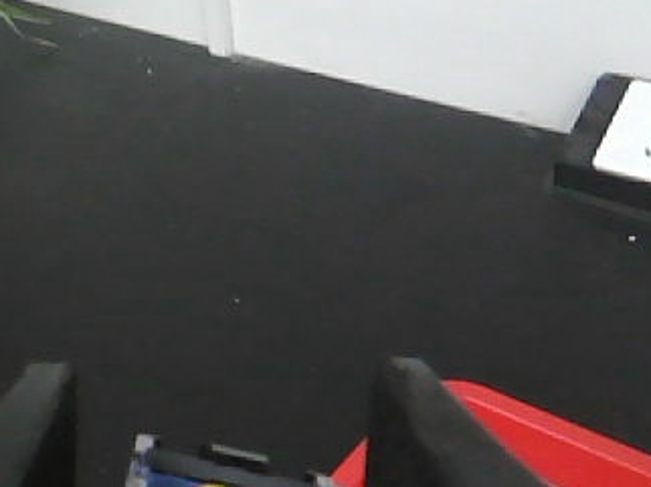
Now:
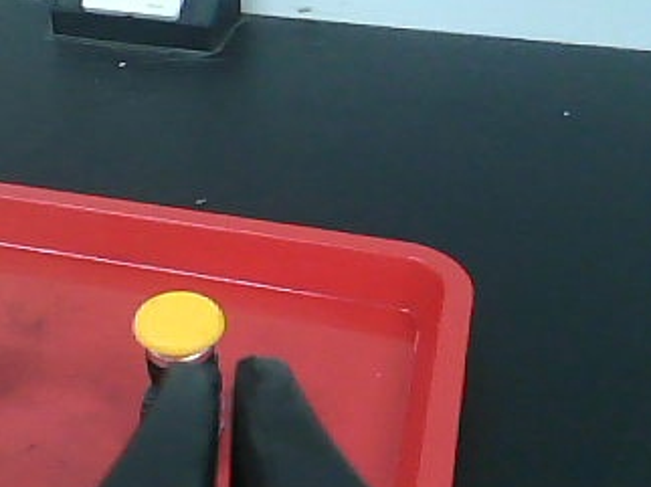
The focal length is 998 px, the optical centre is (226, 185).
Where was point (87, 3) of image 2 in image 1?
[599, 161]
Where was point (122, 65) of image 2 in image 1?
[632, 240]
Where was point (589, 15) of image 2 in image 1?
out of view
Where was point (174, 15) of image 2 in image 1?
out of view
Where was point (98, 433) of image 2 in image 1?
out of view
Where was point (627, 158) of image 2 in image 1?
out of view
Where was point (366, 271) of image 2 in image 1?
out of view
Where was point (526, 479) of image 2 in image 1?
out of view
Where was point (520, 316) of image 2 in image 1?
out of view
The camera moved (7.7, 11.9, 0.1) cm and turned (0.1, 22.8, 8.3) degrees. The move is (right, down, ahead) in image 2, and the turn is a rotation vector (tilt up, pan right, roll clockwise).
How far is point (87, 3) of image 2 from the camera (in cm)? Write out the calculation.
Same point in image 1: (599, 161)
Lens distortion: small
Without the rotation = (599, 161) rotated by (-0.1, -22.8, -8.3) degrees = (180, 142)
Disparity in y = 142 - 3 = 139 px
Pixels from centre = 142 - 185 = -43 px
Depth = (focal length * move down - pixels from centre * move ahead) / disparity = (998 * 11.9 - (-43) * 0.1) / 139 = (11876.2 - (-4.3)) / 139 = 11880.5 / 139 = 85.5 cm
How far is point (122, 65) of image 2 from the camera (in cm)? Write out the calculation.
Same point in image 1: (632, 240)
Lens distortion: small
Without the rotation = (632, 240) rotated by (-0.1, -22.8, -8.3) degrees = (219, 210)
Disparity in y = 210 - 65 = 145 px
Pixels from centre = 210 - 185 = 25 px
Depth = (focal length * move down - pixels from centre * move ahead) / disparity = (998 * 11.9 - 25 * 0.1) / 145 = (11876.2 - 2.5) / 145 = 11873.7 / 145 = 81.9 cm
